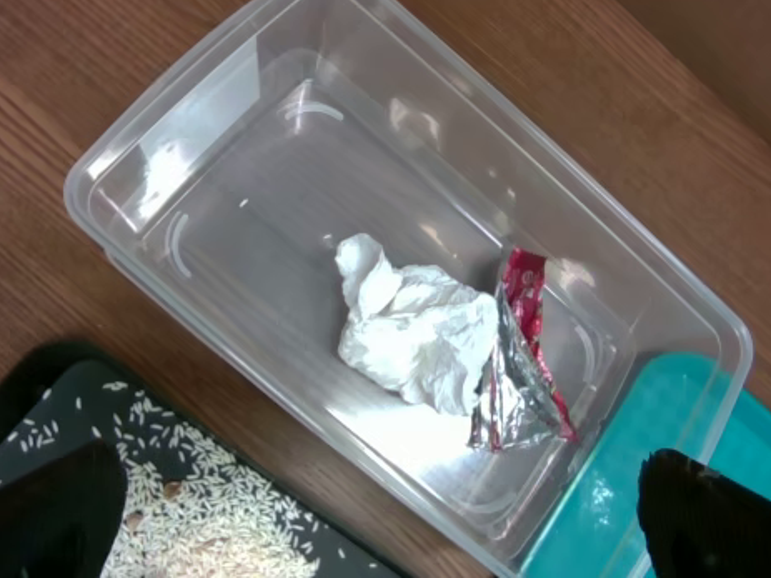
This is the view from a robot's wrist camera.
Only counting the approach direction, the teal plastic tray at (591, 543) is forward of the fingertip plane by seventeen centimetres.
Only counting the approach direction, the tissue at (422, 320) is forward of the fingertip plane by twenty centimetres.
The side of the gripper that the tissue at (422, 320) is on is the right.
To center the teal plastic tray at (591, 543) on the tool axis, the gripper moves fourteen centimetres to the right and twenty-four centimetres down.
